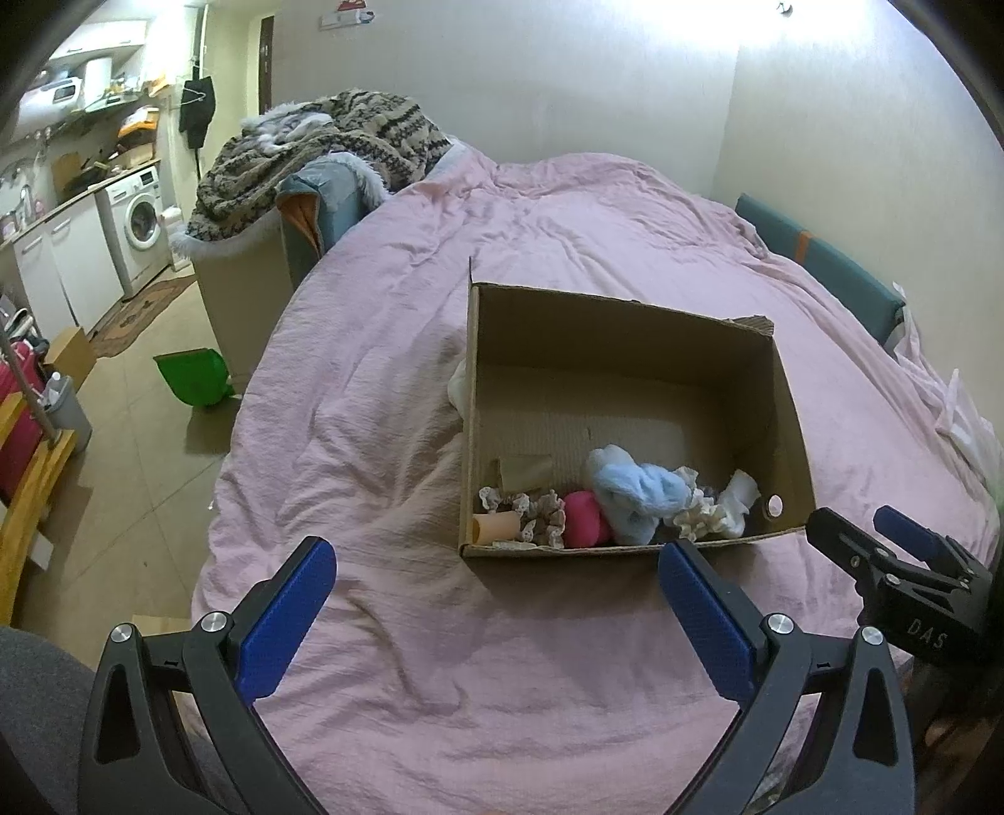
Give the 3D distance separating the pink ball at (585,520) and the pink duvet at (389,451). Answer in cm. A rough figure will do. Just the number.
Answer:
18
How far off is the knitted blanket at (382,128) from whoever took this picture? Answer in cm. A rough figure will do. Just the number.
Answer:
66
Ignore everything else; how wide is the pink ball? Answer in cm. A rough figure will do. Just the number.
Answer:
3
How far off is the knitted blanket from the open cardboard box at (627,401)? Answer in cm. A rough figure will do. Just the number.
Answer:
82
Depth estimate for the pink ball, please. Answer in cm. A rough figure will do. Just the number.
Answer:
27
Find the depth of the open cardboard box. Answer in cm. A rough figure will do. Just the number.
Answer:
36
